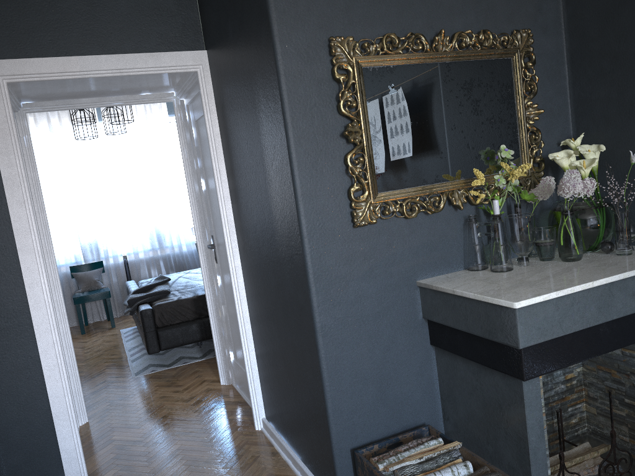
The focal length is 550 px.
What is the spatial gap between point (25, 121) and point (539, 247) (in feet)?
10.7

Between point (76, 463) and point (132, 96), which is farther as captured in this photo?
point (132, 96)

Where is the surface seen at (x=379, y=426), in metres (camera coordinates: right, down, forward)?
(0.27, 0.79, 2.42)

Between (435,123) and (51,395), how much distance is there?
7.84ft

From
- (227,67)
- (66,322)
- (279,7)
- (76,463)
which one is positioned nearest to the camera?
(279,7)

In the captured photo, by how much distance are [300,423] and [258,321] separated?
2.13 ft

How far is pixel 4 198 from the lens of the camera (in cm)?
280

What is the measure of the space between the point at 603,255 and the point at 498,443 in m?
0.95

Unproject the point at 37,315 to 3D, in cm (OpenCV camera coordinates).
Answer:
(-146, 36, 286)

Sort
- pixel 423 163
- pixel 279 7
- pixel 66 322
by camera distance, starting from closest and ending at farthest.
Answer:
pixel 279 7, pixel 423 163, pixel 66 322

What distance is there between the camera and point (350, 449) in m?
2.37

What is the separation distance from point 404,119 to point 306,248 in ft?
2.29

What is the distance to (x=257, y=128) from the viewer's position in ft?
8.22

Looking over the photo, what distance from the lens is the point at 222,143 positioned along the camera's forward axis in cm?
316

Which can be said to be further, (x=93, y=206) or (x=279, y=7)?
(x=93, y=206)

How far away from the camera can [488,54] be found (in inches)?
97.4

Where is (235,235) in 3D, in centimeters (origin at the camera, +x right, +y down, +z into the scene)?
(-48, -7, 324)

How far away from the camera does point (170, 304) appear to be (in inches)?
196

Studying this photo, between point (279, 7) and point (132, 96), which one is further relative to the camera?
point (132, 96)

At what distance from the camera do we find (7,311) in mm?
2840

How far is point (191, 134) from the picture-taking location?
156 inches

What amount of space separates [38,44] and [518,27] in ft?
7.81

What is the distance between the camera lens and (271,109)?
2281 mm
